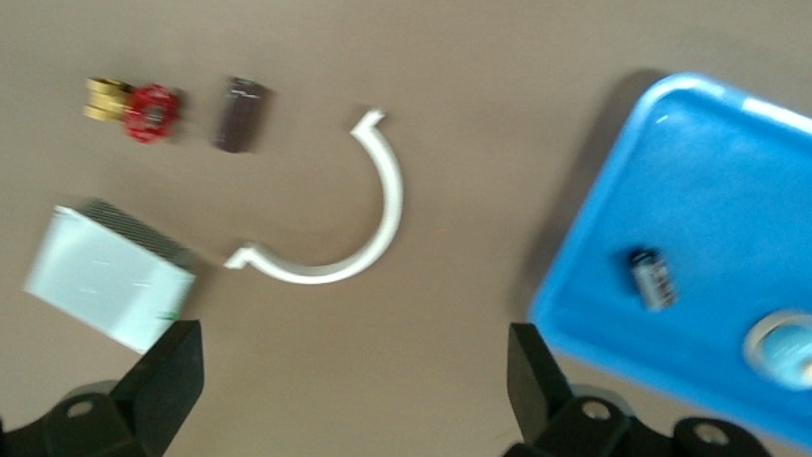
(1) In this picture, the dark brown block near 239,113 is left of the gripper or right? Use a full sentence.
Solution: With respect to the fingers, the dark brown block near 239,113 is located on the left.
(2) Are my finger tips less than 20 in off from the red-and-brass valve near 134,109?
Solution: yes
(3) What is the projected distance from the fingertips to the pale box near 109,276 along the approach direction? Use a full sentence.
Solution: Along where the gripper points, the separation between its tips and the pale box near 109,276 is 30.1 cm.
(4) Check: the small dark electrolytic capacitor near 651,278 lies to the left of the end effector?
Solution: no
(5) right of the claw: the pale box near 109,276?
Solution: no
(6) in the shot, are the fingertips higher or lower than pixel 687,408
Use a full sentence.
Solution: The fingertips are higher in the shot.
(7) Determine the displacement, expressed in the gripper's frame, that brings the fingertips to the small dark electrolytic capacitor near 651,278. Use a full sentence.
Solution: In the gripper frame, the offset from the fingertips to the small dark electrolytic capacitor near 651,278 is 24.1 cm right, 7.1 cm down and 28.2 cm forward.
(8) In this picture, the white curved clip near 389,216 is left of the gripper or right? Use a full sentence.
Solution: The white curved clip near 389,216 lies to the gripper's right.
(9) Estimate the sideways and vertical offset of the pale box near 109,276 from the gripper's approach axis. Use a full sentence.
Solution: The alignment correction needed for the pale box near 109,276 in the end effector's frame is 24.4 cm left and 7.6 cm down.
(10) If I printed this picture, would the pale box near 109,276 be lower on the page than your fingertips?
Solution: No.
